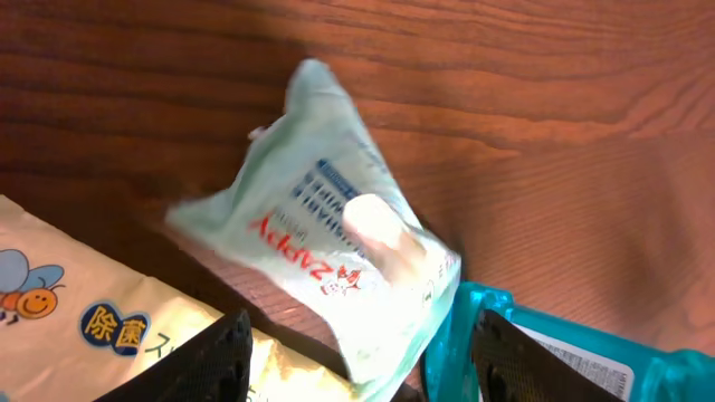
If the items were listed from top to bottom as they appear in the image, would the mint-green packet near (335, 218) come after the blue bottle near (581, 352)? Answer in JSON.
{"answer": "no"}
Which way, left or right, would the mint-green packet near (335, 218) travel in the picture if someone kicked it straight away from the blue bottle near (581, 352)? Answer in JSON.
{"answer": "left"}
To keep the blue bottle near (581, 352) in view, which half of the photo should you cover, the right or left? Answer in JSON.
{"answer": "left"}
